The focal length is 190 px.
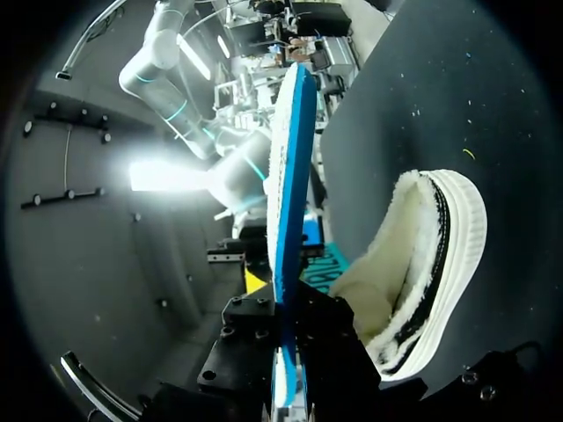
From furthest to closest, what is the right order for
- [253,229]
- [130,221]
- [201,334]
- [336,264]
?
1. [201,334]
2. [130,221]
3. [336,264]
4. [253,229]

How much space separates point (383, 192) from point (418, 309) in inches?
7.36

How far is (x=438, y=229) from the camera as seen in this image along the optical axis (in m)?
0.082

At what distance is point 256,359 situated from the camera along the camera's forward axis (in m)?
0.055

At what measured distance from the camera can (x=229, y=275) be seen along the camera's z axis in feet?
17.224

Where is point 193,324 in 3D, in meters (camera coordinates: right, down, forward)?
(-1.838, 2.144, 2.896)

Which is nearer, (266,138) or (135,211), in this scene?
(266,138)

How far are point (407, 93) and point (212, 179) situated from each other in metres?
0.340

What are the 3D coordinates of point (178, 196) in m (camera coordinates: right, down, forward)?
(-2.202, -0.409, 3.339)

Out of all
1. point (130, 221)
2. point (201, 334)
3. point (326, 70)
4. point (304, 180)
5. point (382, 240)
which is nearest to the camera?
point (304, 180)

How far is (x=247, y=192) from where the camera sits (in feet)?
1.153

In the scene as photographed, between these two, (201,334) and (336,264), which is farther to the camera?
(201,334)

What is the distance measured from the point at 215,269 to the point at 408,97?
5287 millimetres

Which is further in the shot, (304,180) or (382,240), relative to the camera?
(382,240)

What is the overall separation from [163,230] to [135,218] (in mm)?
606

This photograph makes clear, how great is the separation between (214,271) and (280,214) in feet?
17.047

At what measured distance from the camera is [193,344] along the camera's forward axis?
2491 mm

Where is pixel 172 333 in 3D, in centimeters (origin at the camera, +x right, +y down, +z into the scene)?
(-200.3, 207.4, 235.6)

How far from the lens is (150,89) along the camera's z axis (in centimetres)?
33.1

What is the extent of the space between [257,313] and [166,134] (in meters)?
3.783

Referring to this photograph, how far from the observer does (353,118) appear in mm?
287

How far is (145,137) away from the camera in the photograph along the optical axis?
211.2 cm

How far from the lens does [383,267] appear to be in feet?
0.508
